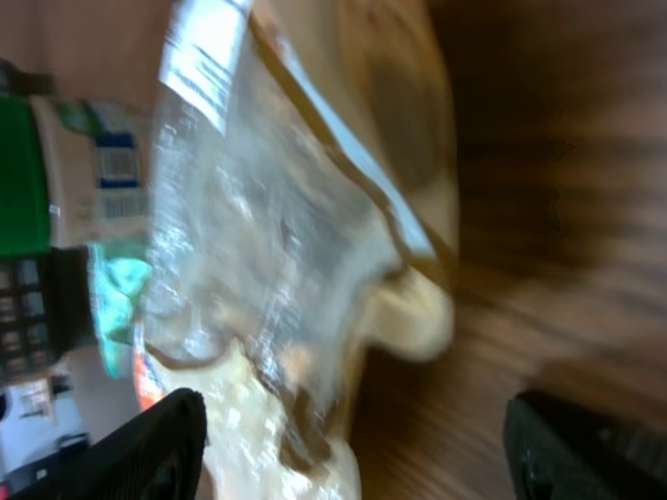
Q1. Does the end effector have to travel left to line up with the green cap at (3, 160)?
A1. Yes

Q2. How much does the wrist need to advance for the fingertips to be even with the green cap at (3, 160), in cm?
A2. Close to 9 centimetres.

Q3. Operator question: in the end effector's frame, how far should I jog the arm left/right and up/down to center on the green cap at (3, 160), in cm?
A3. Move 13 centimetres left and 3 centimetres up.

